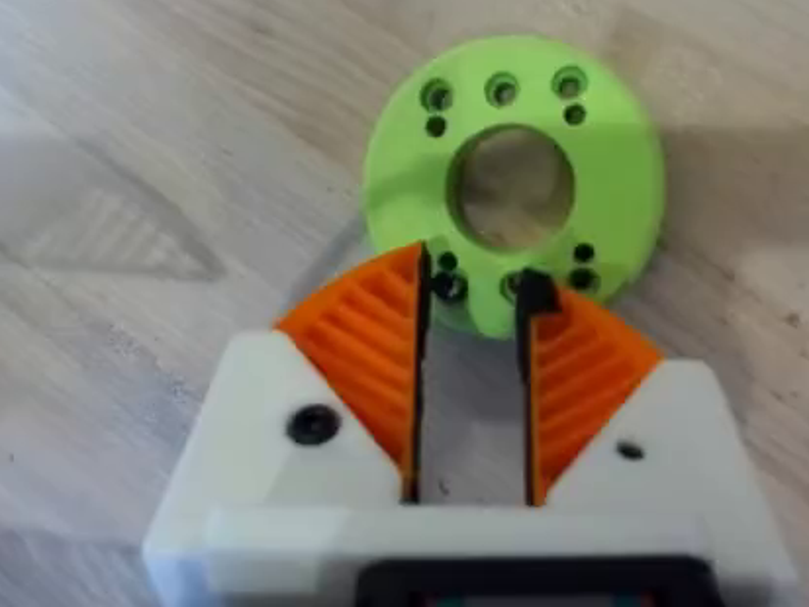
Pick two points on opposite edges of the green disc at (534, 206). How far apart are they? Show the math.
Real size ~ 8.5 cm
Opposite edges: (410, 74), (616, 293)
Size in the image = sqrt((616 - 410)**2 + (293 - 74)**2) = 301 px
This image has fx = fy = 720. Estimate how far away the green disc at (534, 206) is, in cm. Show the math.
Depth = focal length * real size / size in the image = 720 * 8.5 / 301 = 20.3 cm
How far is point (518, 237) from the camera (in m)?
0.223
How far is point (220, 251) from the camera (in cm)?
24.0
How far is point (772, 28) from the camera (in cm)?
21.3
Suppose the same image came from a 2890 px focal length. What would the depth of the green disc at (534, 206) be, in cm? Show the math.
Depth = focal length * real size / size in the image = 2890 * 8.5 / 301 = 81.6 cm
